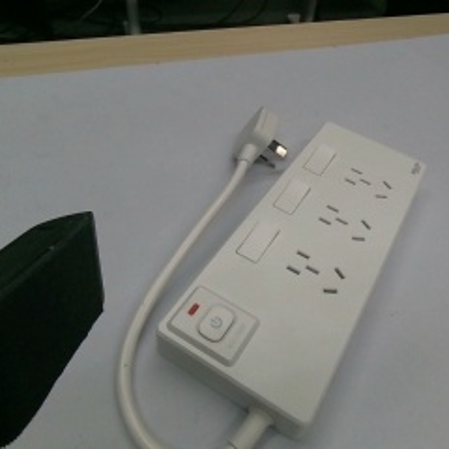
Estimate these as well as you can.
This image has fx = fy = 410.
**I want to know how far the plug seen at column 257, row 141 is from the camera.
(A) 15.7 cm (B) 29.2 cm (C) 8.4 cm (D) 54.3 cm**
(B)

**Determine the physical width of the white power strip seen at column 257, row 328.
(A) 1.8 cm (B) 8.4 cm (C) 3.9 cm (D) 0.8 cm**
(B)

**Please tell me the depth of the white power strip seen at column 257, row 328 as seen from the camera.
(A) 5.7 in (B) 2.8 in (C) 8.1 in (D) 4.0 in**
(C)

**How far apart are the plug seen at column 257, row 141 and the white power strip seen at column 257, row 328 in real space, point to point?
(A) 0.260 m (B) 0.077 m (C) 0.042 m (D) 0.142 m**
(D)

